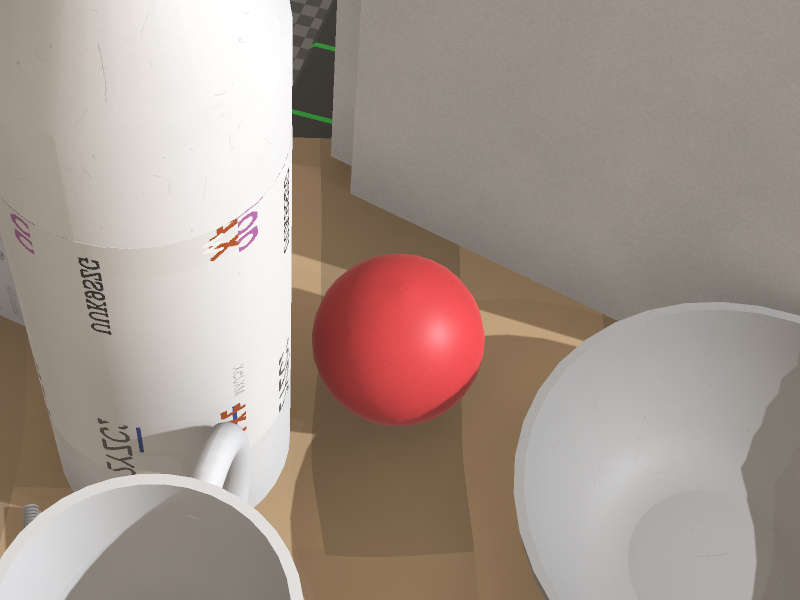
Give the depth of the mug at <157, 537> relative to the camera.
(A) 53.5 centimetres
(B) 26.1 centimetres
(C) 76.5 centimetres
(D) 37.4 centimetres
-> D
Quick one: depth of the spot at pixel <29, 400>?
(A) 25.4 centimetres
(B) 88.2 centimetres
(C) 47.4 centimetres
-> C
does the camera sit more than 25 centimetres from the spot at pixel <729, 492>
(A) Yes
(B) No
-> A
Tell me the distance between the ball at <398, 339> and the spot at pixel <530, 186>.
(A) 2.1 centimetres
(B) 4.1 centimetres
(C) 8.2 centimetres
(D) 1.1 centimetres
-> C
